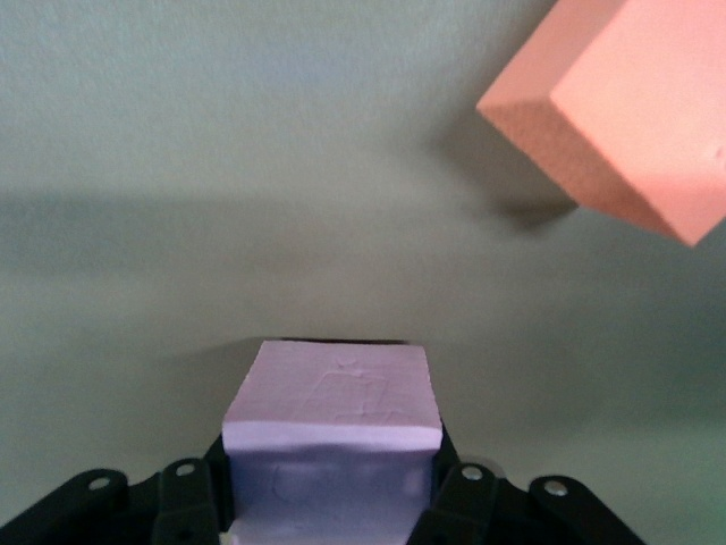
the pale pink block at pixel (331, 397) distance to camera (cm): 13.2
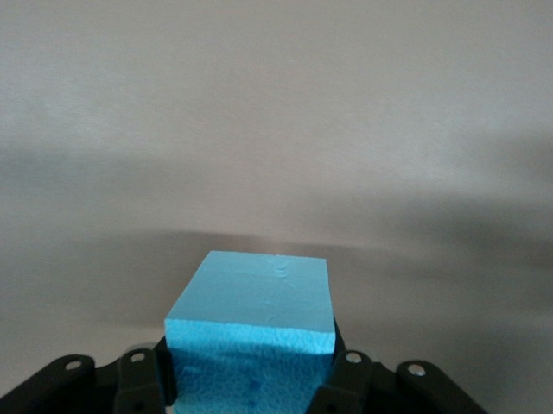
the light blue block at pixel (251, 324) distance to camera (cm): 11.3
